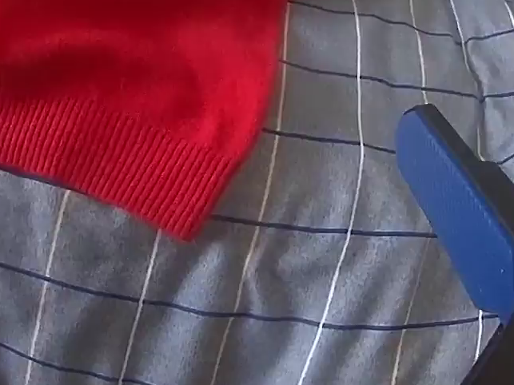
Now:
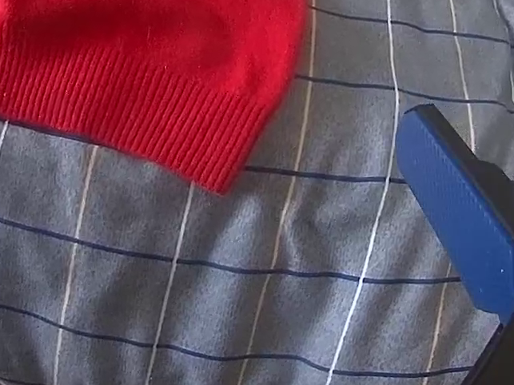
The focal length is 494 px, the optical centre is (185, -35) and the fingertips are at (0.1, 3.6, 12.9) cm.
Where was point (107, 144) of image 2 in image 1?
[78, 190]
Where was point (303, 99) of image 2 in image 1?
[269, 153]
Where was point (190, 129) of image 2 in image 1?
[159, 179]
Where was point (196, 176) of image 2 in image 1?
[163, 223]
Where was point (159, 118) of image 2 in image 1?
[129, 167]
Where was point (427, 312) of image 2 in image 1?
[385, 357]
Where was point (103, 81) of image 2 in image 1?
[76, 128]
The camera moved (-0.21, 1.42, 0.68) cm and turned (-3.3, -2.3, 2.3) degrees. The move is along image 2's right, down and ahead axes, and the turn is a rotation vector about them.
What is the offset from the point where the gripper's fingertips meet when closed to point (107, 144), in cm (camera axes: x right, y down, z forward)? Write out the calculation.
Match in image 1: (78, 190)
Lens distortion: too large to triangulate
Estimated depth ≈ 22.2 cm
Right of the camera ≈ -3.7 cm
Down from the camera ≈ 8.5 cm
From the fingertips = (right, down, depth) - fingertips = (-3.7, 8.5, 22.2) - (0.1, 3.6, 12.9) = (-3.8, 4.9, 9.3) cm
Between the fingers? no
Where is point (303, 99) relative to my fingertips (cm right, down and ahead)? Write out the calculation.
Match in image 1: (269, 153)
Lens distortion: too large to triangulate
Estimated depth ≈ 24.1 cm
Right of the camera ≈ 6.0 cm
Down from the camera ≈ 6.9 cm
From the fingertips = (right, down, depth) - fingertips = (6.0, 6.9, 24.1) - (0.1, 3.6, 12.9) = (5.9, 3.3, 11.2) cm
Between the fingers? no
